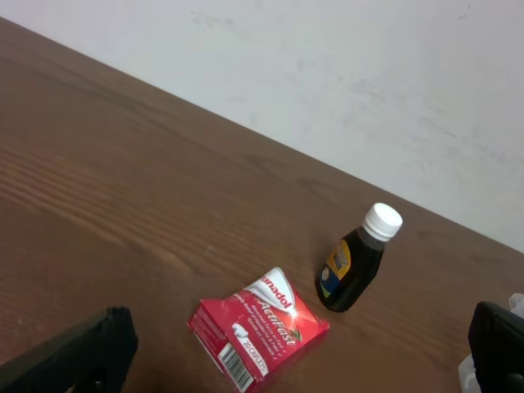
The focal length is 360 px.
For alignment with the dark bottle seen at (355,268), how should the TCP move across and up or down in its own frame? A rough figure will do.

0.06 metres right, 0.13 metres down

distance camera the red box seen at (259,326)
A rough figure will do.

~0.25 metres

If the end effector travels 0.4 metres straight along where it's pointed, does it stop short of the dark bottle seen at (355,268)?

no

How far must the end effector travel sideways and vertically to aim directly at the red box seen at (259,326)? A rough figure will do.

0.02 metres left, 0.12 metres down

